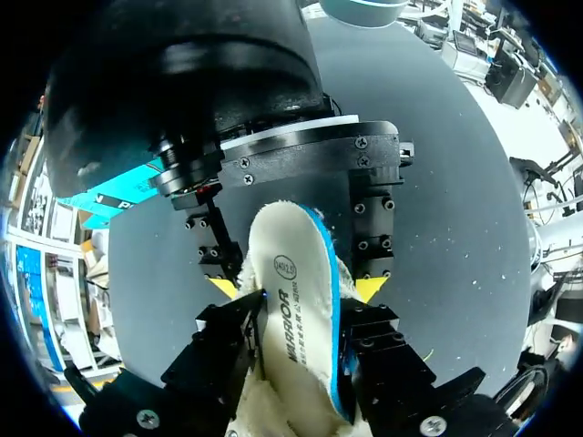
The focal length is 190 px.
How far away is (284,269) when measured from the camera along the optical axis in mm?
94

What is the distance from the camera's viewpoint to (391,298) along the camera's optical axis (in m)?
0.127

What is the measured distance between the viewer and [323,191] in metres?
0.155

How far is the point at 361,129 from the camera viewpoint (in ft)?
0.222

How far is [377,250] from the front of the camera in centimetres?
9.2

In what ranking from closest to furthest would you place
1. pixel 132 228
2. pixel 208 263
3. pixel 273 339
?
1. pixel 273 339
2. pixel 208 263
3. pixel 132 228

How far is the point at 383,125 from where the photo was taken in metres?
0.066

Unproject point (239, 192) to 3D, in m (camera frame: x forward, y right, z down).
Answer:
(0.172, -0.054, -0.029)

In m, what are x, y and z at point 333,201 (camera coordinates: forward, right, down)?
(0.152, 0.030, -0.017)

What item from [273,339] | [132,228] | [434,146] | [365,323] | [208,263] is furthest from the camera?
[132,228]

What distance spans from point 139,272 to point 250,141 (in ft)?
0.788

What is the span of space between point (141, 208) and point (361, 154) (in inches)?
11.04

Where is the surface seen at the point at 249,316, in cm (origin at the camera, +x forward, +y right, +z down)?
(7.8, -2.1, 4.2)

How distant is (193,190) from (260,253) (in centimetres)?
5.2

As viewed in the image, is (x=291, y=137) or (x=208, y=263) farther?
(x=208, y=263)

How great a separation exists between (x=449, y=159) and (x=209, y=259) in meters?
0.223

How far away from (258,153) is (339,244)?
0.094m

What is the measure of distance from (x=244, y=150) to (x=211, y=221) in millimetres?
50

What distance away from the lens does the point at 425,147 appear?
143mm

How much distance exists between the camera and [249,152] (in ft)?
0.263

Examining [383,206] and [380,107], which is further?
[380,107]

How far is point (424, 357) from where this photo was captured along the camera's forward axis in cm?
10.7

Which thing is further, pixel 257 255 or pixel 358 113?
pixel 358 113
